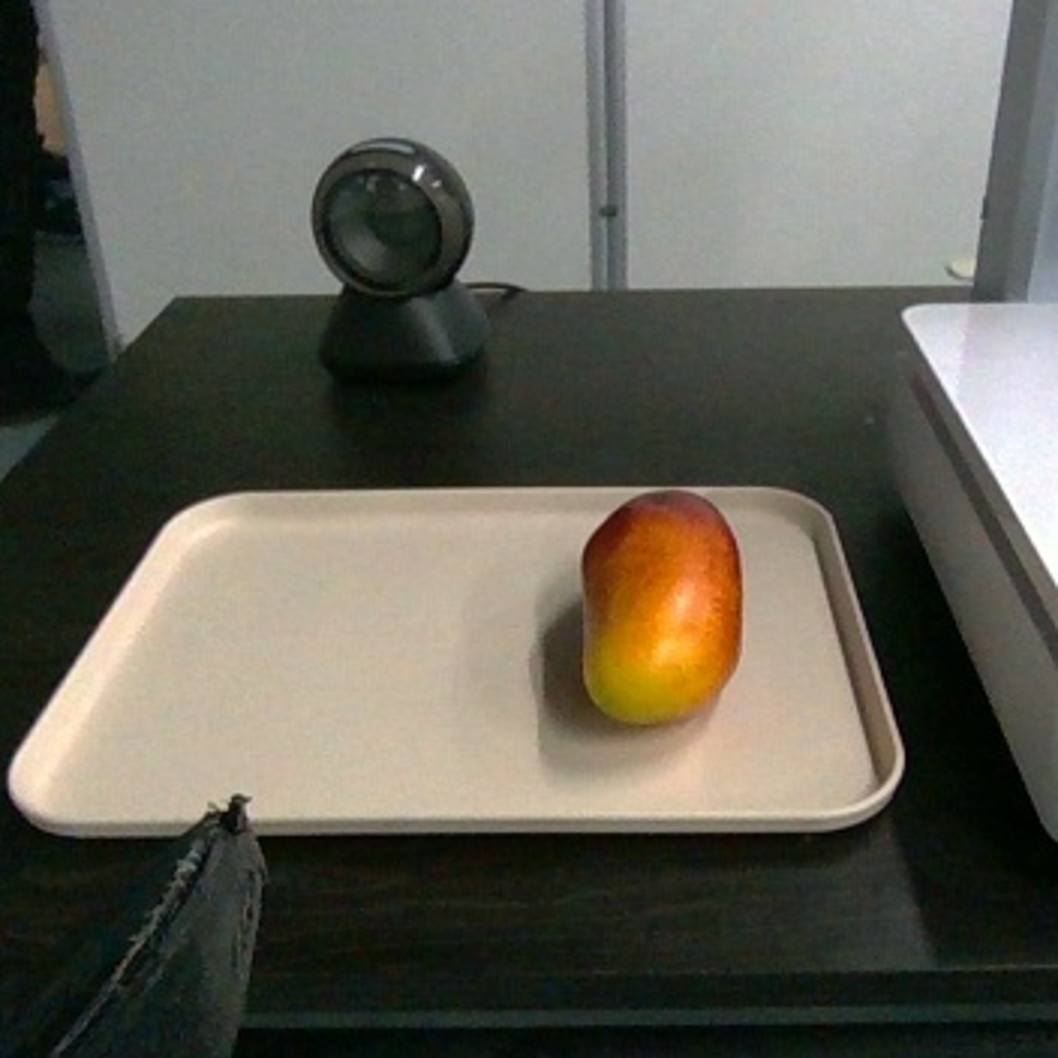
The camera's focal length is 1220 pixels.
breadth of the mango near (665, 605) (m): 0.057
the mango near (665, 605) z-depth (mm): 421
